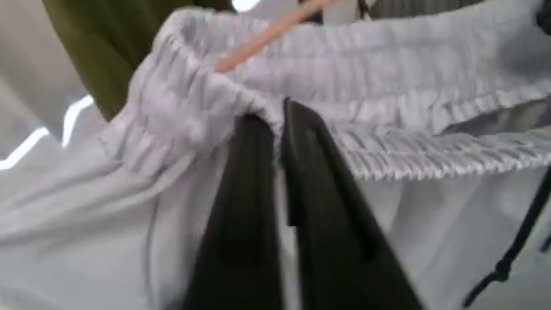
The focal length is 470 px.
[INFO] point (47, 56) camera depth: 1.29 metres
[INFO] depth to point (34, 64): 1.28 metres
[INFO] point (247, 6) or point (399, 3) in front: point (399, 3)
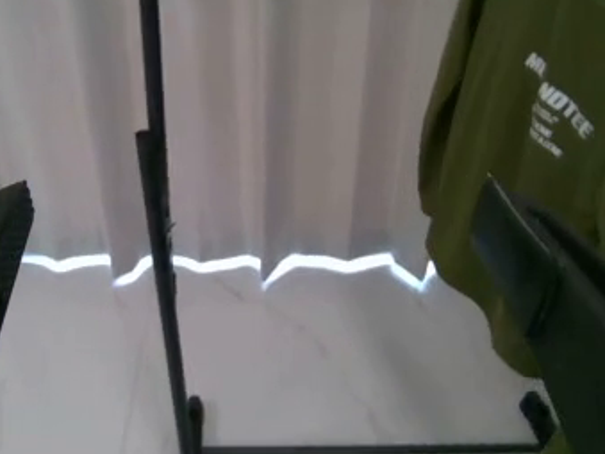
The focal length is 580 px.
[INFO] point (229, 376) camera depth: 1.34 metres
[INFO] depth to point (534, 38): 0.71 metres
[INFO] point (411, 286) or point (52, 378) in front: point (52, 378)
